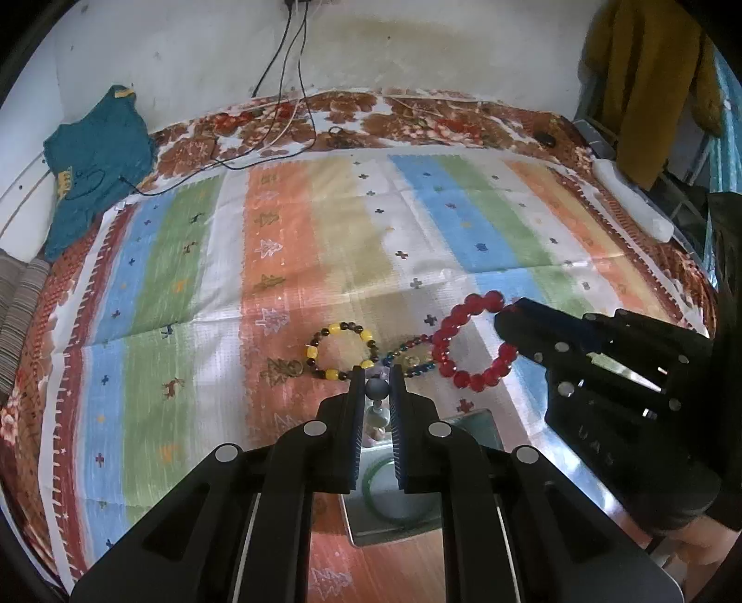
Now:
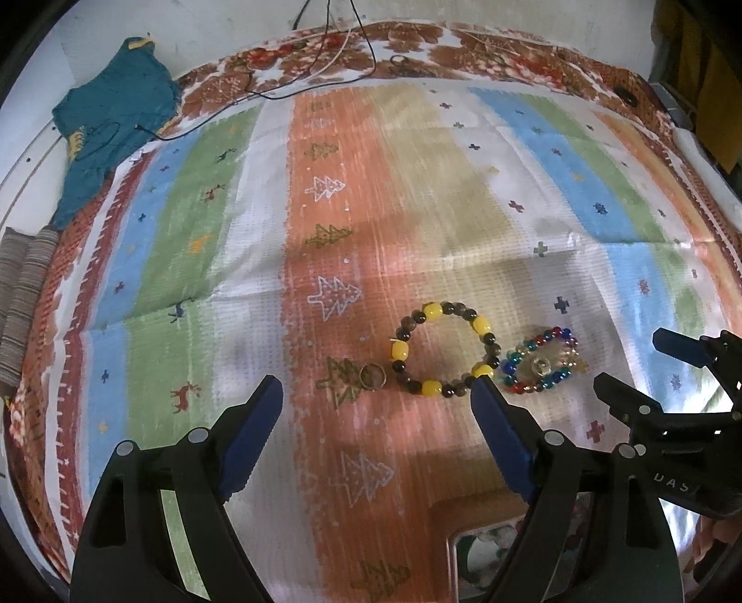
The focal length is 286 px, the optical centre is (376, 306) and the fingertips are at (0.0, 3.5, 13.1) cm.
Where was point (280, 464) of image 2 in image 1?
[236, 424]
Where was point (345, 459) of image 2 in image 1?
[277, 418]
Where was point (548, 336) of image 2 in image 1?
[416, 341]
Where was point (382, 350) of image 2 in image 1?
[302, 352]
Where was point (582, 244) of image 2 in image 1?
[453, 276]
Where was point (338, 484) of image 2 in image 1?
[273, 433]
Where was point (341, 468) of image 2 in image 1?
[274, 424]
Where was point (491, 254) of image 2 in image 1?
[376, 290]
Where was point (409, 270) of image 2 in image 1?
[320, 303]
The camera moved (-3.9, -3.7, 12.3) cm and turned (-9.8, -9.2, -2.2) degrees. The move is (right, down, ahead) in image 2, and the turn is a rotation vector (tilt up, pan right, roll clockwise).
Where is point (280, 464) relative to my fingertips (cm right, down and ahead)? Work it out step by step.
Match in image 1: (236, 424)
Lens distortion: large, but it mostly cancels out here
With the camera's turn undone = (236, 424) rotated by (9.8, 9.2, 2.2) degrees = (292, 361)
Shift in y = 361 - 464 = -103 px
Pixels from centre = 361 - 306 = 55 px
Depth = (focal length · move down - pixels from centre · move ahead) / shift = (286 · (-3.7) - 55 · 12.3) / (-103) = (-1058.2 - 676.5) / (-103) = -1734.7 / (-103) = 16.8 cm
Right of the camera ≈ -6.7 cm
Down from the camera ≈ 10.9 cm
From the fingertips = (right, down, depth) - fingertips = (-6.7, 10.9, 16.8) - (0.0, 3.5, 13.1) = (-6.7, 7.4, 3.7) cm
Is that point where the fingertips would close? no
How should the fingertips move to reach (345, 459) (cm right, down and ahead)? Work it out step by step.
Match in image 1: (277, 418)
Lens distortion: large, but it mostly cancels out here
With the camera's turn undone = (277, 418) rotated by (9.8, 9.2, 2.2) degrees = (327, 359)
Shift in y = 359 - 459 = -100 px
Pixels from centre = 359 - 306 = 53 px
Depth = (focal length · move down - pixels from centre · move ahead) / shift = (286 · (-3.7) - 53 · 12.3) / (-100) = (-1058.2 - 651.9) / (-100) = -1710.1 / (-100) = 17.1 cm
Right of the camera ≈ -2.1 cm
Down from the camera ≈ 10.3 cm
From the fingertips = (right, down, depth) - fingertips = (-2.1, 10.3, 17.1) - (0.0, 3.5, 13.1) = (-2.1, 6.8, 4.0) cm
Is that point where the fingertips would close? no
